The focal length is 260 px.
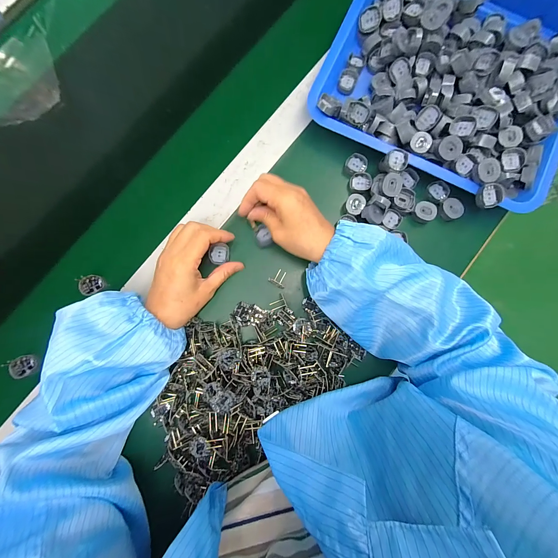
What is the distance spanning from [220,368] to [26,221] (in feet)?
2.091

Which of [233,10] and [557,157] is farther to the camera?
[233,10]

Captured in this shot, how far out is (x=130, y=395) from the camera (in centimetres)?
27.4

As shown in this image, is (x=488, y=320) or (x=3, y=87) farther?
(x=3, y=87)

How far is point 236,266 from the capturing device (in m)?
0.334

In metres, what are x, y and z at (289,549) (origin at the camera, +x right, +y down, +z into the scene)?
(0.009, 0.224, 0.216)

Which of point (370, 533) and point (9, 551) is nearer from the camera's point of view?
point (370, 533)

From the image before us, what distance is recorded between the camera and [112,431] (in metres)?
0.271

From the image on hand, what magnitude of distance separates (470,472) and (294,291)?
0.236 m

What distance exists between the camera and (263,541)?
234mm

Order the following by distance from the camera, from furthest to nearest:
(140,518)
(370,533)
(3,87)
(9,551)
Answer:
(3,87) → (140,518) → (9,551) → (370,533)

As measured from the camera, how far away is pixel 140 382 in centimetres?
29.1

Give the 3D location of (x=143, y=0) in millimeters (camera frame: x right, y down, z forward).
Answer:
(-287, -589, 550)

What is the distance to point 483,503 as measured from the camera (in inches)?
6.33

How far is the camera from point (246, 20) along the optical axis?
727mm

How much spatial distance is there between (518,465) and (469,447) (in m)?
0.027

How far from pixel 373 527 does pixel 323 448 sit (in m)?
0.094

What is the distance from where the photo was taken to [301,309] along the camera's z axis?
345mm

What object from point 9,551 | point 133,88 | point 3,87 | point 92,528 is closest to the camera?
point 9,551

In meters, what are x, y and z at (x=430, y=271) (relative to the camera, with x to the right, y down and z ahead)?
(0.171, -0.009, 0.293)

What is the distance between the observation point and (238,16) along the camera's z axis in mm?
711

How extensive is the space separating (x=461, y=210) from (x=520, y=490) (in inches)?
12.12

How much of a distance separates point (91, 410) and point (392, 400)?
0.296m
